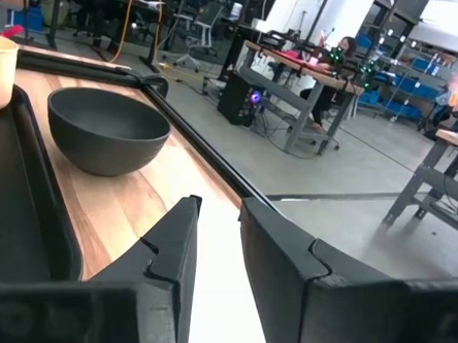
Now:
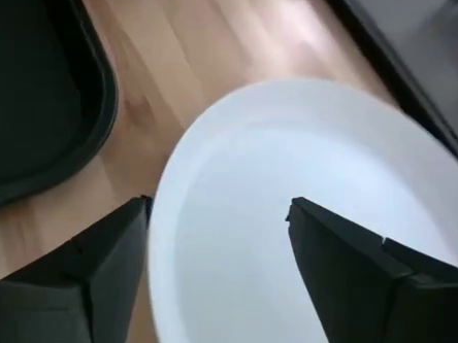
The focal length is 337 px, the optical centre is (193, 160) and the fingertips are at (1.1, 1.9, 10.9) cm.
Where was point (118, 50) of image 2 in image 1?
[86, 242]
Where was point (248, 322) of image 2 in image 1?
out of view
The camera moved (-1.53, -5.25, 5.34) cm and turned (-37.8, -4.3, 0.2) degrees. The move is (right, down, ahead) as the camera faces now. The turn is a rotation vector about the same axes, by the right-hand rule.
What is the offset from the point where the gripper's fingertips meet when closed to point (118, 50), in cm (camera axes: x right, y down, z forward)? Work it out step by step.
Same point in image 1: (86, 242)
Lens distortion: small
With the camera's turn undone = (86, 242) rotated by (37.8, 4.3, -0.2) degrees = (108, 10)
Parallax in y = 10 - 50 = -40 px
Pixels from centre = 10 - 160 = -150 px
Depth = (focal length × move down - pixels from centre × move ahead) / parallax = (337 × (-5.25) - (-150) × 5.34) / (-40) = (-1769.25 - (-801)) / (-40) = -968.25 / (-40) = 24.2 cm
Right of the camera = (x - centre x) × depth / focal length = (118 - 193) × 24.2 / 337 = -5.4 cm
Down from the camera = (y - centre y) × depth / focal length = (50 - 160) × 24.2 / 337 = -7.9 cm
Offset = (right, down, depth) - fingertips = (-5.4, -7.9, 24.2) - (1.1, 1.9, 10.9) = (-6.5, -9.8, 13.3) cm
If I closed now, would that point be between the fingertips? no
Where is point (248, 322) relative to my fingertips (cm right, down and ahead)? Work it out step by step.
Same point in image 1: out of view, so can't triangulate
Depth by eye ≈ 18.5 cm
Right of the camera = (x - centre x) × depth / focal length = (248 - 193) × 18.5 / 337 = 3.0 cm
Down from the camera = (y - centre y) × depth / focal length = (322 - 160) × 18.5 / 337 = 8.9 cm
Offset = (right, down, depth) - fingertips = (3.0, 8.9, 18.5) - (1.1, 1.9, 10.9) = (1.9, 7.0, 7.6) cm
If I closed now, would that point be between the fingertips? no
